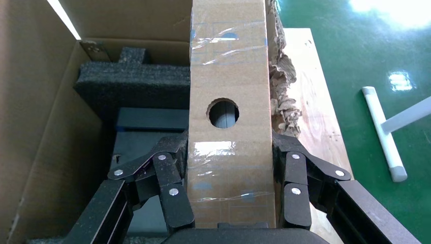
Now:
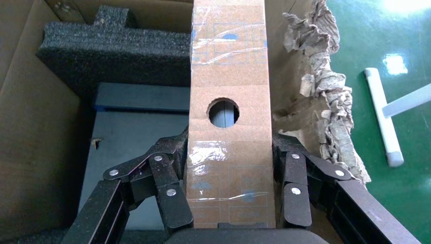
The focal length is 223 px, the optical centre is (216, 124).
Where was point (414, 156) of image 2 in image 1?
[418, 171]
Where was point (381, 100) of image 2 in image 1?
[380, 117]
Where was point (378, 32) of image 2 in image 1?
[372, 53]
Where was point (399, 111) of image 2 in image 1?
[398, 126]
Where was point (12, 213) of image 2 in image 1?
[51, 214]
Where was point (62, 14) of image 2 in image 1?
[93, 55]
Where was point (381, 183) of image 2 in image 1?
[386, 199]
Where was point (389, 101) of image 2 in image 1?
[387, 118]
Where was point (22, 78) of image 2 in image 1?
[63, 105]
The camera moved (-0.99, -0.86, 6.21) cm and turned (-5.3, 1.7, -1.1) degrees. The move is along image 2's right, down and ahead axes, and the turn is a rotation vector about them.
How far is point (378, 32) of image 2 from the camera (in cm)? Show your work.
Match in image 1: (372, 53)
Lens distortion: small
With the camera's turn undone = (372, 53) rotated by (5.3, -1.7, 1.1) degrees = (369, 34)
Parallax in x = 369 - 378 = -9 px, too small to triangulate
Depth by eye ~ 141.4 cm
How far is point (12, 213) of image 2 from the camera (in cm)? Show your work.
Match in image 1: (51, 214)
Lens distortion: small
With the camera's turn undone = (51, 214) rotated by (5.3, -1.7, 1.1) degrees = (45, 189)
Parallax in x = 45 - 12 = 33 px
Pixels from centre = 45 - 216 = -171 px
Depth = (focal length * move right - pixels from centre * move ahead) / parallax = (223 * (-0.99) - (-171) * 6.21) / 33 = (-220.77 - (-1061.91)) / 33 = 841.14 / 33 = 25.5 cm
